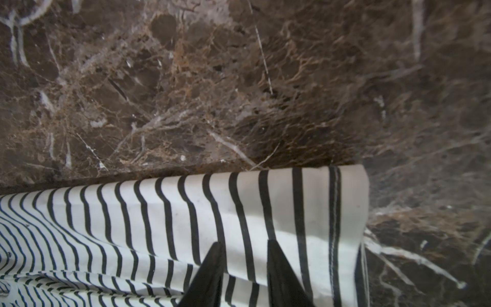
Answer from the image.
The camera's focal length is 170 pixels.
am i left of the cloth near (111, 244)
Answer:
no
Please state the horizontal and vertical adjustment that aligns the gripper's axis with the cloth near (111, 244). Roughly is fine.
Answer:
left 11 centimeters, down 4 centimeters
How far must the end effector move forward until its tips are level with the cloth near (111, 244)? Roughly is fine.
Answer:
3 centimeters
